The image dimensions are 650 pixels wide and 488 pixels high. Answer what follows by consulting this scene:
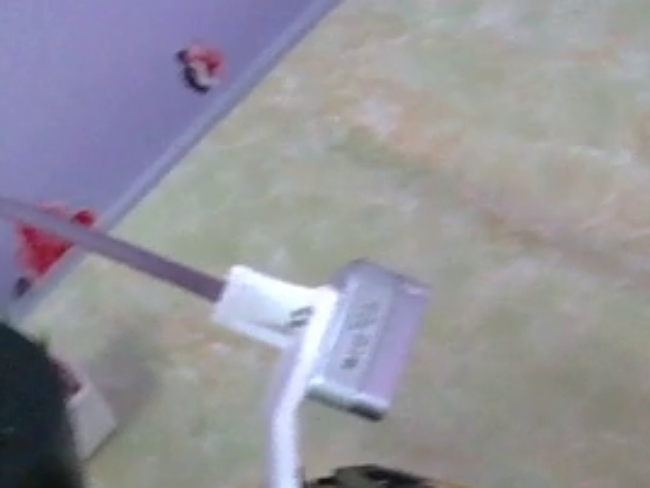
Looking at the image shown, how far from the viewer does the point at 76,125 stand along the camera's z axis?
2.415 feet

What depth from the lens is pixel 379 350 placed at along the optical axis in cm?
26.6

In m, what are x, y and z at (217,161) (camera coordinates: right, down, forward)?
(-0.072, -0.055, 0.695)

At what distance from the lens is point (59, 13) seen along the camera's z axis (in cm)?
69.9

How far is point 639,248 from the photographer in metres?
0.522

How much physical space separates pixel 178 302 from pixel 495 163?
0.721 feet

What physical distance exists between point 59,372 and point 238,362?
14.31 inches

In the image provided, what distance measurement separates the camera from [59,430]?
204 millimetres

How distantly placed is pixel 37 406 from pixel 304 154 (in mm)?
474

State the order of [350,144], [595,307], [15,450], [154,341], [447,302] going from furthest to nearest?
[350,144] → [154,341] → [447,302] → [595,307] → [15,450]

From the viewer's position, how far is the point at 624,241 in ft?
1.737

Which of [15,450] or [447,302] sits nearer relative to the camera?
[15,450]

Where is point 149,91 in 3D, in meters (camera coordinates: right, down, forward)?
(-0.129, -0.112, 0.766)

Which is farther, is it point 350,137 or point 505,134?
point 350,137

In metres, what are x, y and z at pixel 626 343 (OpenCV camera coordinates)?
(0.161, 0.052, 0.488)

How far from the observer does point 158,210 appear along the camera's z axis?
2.248 feet

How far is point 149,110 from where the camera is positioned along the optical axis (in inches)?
30.41

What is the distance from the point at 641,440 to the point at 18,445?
339mm

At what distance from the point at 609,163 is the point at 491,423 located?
0.608 ft

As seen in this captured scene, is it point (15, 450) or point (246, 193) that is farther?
point (246, 193)

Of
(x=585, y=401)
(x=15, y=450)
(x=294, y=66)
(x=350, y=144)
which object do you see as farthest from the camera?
(x=294, y=66)

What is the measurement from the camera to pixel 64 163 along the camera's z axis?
0.740 metres

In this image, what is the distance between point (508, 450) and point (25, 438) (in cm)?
32.2
